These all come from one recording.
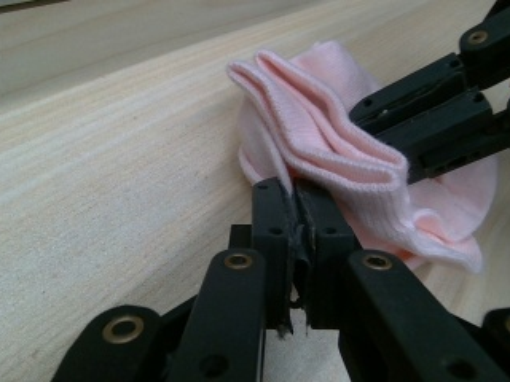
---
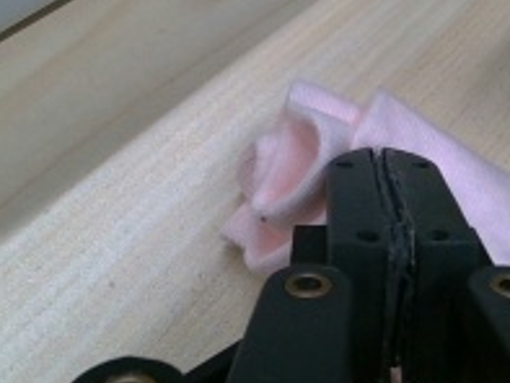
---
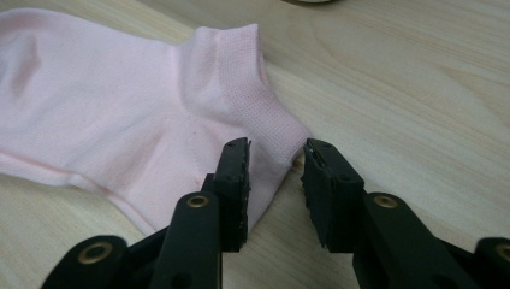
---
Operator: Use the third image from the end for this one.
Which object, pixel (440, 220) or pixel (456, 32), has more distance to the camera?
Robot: Pixel (456, 32)
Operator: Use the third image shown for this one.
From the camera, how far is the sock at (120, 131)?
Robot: 0.118 m
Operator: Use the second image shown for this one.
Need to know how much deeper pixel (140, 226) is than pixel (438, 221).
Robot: 0.049 m
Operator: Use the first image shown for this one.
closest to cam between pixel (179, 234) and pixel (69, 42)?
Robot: Pixel (179, 234)
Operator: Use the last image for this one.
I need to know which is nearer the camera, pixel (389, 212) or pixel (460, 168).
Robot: Pixel (389, 212)
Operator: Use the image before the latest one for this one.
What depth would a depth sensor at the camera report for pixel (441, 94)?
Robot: 0.147 m
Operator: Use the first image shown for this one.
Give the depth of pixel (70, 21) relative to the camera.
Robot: 0.136 m
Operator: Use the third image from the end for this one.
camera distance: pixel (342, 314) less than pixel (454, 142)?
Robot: Yes
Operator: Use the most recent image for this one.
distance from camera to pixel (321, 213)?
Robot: 0.077 m
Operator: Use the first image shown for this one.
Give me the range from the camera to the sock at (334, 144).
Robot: 0.096 m
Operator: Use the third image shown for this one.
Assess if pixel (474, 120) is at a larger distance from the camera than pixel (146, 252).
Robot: Yes
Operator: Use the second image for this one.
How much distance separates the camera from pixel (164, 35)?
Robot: 0.149 m
